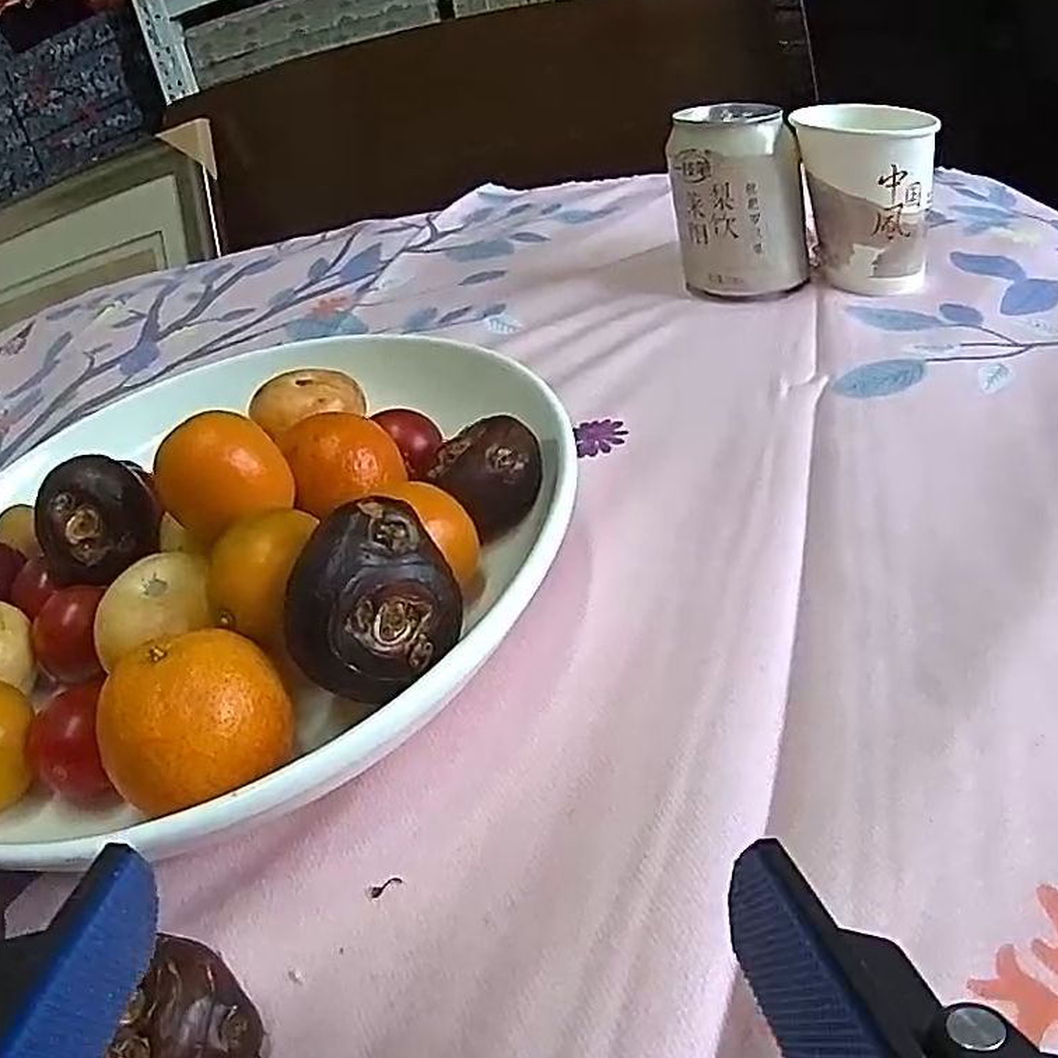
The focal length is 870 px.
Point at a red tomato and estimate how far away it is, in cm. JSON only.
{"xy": [63, 735], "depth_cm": 20.0}
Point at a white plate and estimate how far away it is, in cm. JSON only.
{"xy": [452, 381], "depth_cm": 30.5}
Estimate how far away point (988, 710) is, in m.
0.165
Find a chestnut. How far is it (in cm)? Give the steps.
Location: (374, 602)
Endpoints: (293, 661), (434, 544)
Span in the image = √((434 - 293)² + (661 - 544)²) = 183 px
Real span ≈ 4.1 cm
Depth = focal length · real span / span in the image = 870 · 4.1 / 183 = 19.5 cm
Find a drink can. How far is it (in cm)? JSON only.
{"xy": [732, 160], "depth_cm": 33.0}
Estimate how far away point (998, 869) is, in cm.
13.8
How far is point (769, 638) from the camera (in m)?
0.207
